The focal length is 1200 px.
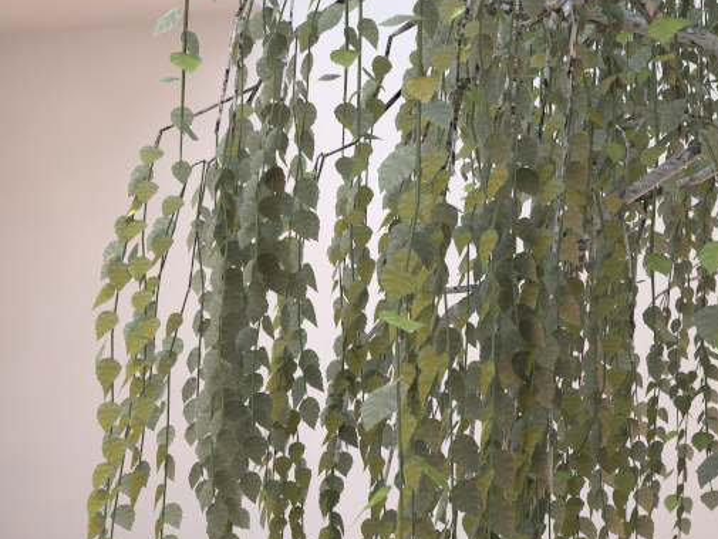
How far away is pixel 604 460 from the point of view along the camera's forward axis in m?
1.13

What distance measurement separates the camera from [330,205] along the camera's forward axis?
4.09 m

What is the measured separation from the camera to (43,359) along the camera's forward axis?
4.34 meters

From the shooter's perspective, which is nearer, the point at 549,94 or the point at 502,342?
the point at 502,342

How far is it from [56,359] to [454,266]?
4.57 feet

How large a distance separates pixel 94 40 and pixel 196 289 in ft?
11.7

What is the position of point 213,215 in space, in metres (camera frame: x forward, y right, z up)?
(0.95, -0.10, 0.04)

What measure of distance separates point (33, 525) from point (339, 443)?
11.2 ft

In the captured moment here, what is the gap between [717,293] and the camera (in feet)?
11.8

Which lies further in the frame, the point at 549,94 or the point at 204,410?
the point at 549,94

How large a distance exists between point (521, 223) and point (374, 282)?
3.21 m

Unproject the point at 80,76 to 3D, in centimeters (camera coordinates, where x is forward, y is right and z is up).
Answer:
(449, -94, 66)

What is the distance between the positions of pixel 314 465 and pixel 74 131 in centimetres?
147

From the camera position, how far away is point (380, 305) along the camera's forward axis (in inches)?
45.0

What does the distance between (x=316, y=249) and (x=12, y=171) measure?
1150 millimetres

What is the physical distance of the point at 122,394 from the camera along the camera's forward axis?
422 cm

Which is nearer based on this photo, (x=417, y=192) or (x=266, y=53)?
(x=417, y=192)

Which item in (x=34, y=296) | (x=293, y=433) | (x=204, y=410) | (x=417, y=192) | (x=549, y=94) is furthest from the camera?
(x=34, y=296)

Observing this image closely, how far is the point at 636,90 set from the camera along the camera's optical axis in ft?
6.03

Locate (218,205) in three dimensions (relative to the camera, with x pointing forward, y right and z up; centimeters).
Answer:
(94, -10, 5)

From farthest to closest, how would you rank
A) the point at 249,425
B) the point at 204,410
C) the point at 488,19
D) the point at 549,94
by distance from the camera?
1. the point at 549,94
2. the point at 204,410
3. the point at 249,425
4. the point at 488,19

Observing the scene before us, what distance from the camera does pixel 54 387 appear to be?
14.1ft

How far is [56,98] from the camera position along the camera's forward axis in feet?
14.8
